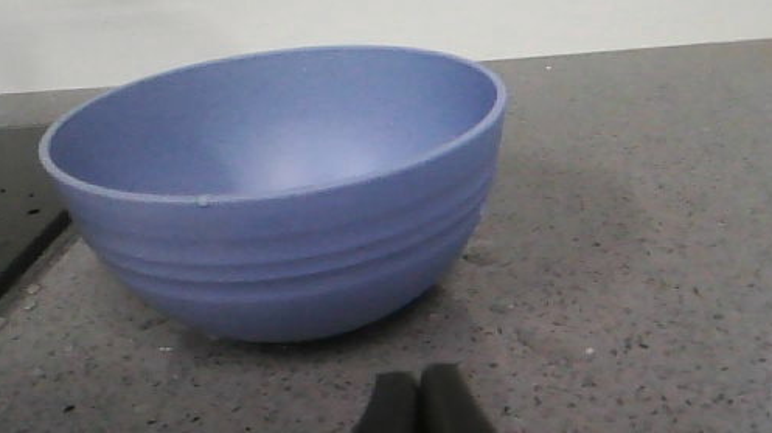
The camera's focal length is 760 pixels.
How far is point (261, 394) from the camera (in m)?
0.23
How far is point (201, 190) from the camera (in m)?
0.31
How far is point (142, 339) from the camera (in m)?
0.27
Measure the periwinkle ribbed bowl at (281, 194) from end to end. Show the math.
Actual size ≈ 12.0 cm
Edge pixels: (75, 219), (492, 173)
Apparent size = √((492 - 75)² + (219 - 173)²) = 420 px
